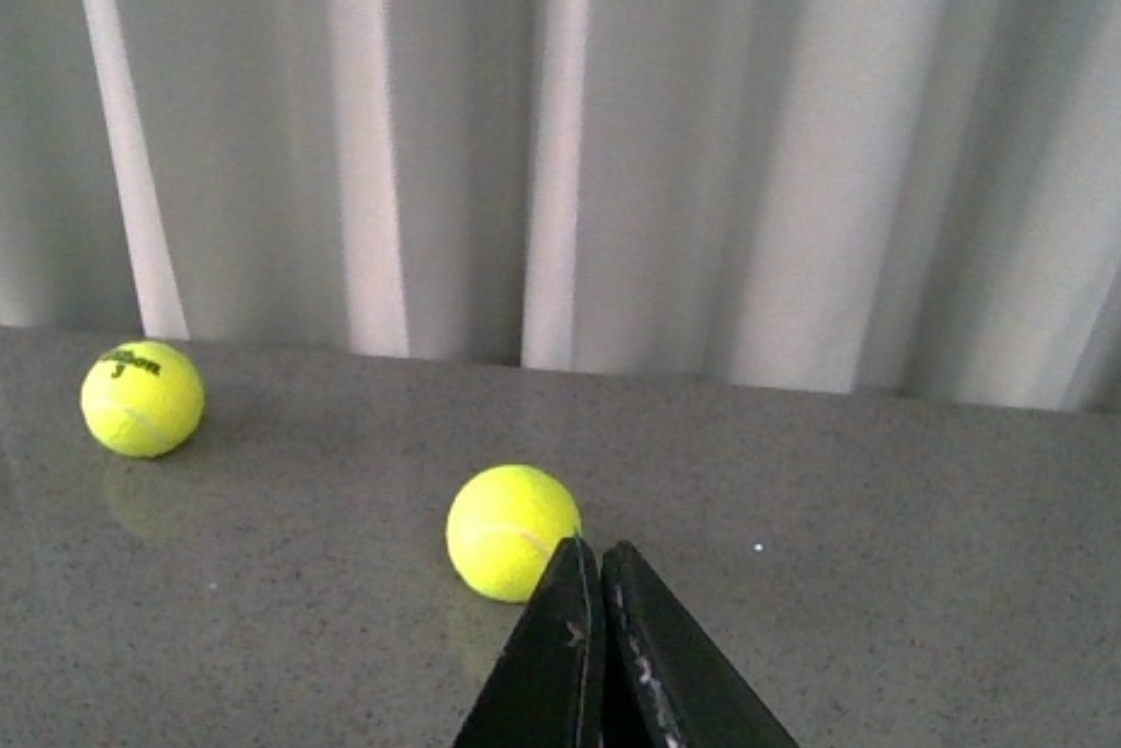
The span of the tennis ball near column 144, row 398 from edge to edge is 6.7 centimeters.
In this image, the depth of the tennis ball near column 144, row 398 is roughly 54.7 centimeters.
